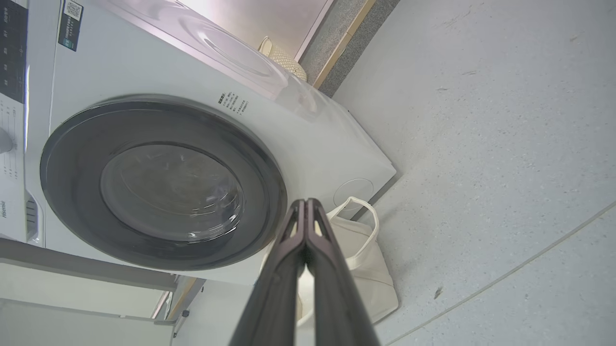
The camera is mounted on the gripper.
**Question:** Give an estimate of the distance between the point at (136,330) and the point at (85,211).
(A) 213.2 centimetres
(B) 119.6 centimetres
(C) 380.1 centimetres
(D) 677.6 centimetres
**Answer:** (A)

**Question:** Compute the norm of the vector from the point at (281,58) to the point at (73,30).
(A) 178.9 centimetres
(B) 83.4 centimetres
**Answer:** (B)

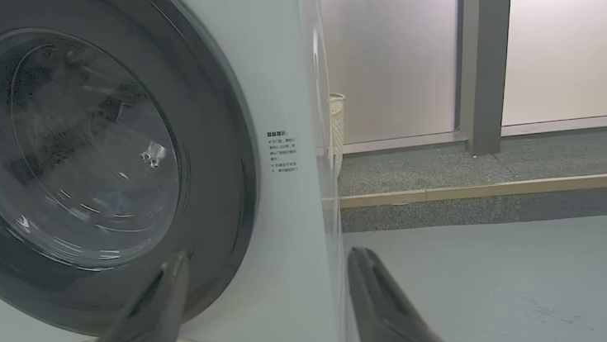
**Question:** Give an estimate of the distance between the point at (367,116) and the point at (175,140).
(A) 101.7 centimetres
(B) 46.1 centimetres
(C) 31.0 centimetres
(D) 68.5 centimetres
**Answer:** (A)

**Question:** Compute the norm of the vector from the point at (16,322) to the point at (243,325).
(A) 38.0 centimetres
(B) 87.3 centimetres
(C) 25.1 centimetres
(D) 57.6 centimetres
**Answer:** (A)

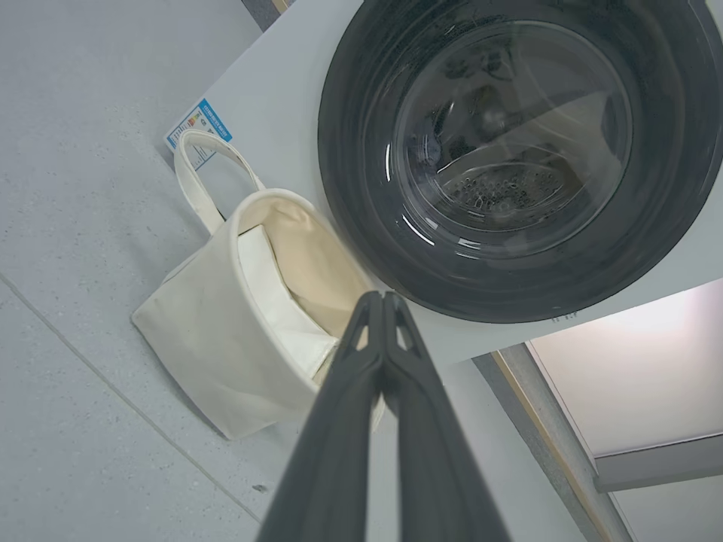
**Question:** Give an estimate of the distance between the point at (166,181) and the point at (500,418).
(A) 353.5 centimetres
(B) 136.2 centimetres
(C) 84.6 centimetres
(D) 219.4 centimetres
**Answer:** (B)

**Question:** Compute the norm of the vector from the point at (453,296) to the point at (288,257).
(A) 27.8 centimetres
(B) 15.6 centimetres
**Answer:** (A)

